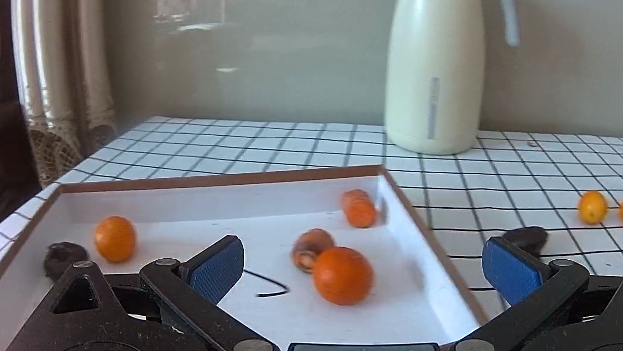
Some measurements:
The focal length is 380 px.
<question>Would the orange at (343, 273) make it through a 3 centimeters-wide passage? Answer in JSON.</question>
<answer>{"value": false}</answer>
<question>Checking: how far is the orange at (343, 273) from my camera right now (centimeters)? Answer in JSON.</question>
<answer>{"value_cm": 24}</answer>
